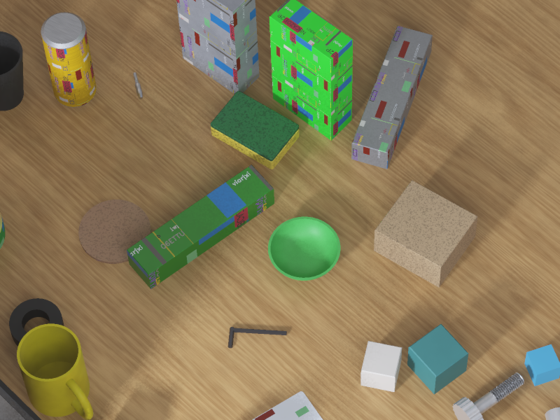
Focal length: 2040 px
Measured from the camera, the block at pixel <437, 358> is 2.3 metres away.
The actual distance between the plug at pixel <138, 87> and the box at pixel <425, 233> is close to 0.4 metres.
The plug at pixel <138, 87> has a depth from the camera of 2.5 metres.
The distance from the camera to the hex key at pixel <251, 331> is 2.3 metres.
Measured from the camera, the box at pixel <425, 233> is 2.4 metres away.
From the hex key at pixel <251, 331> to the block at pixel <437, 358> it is 0.2 metres.
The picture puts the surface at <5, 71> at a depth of 2.5 metres.
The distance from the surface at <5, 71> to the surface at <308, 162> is 0.4 metres.
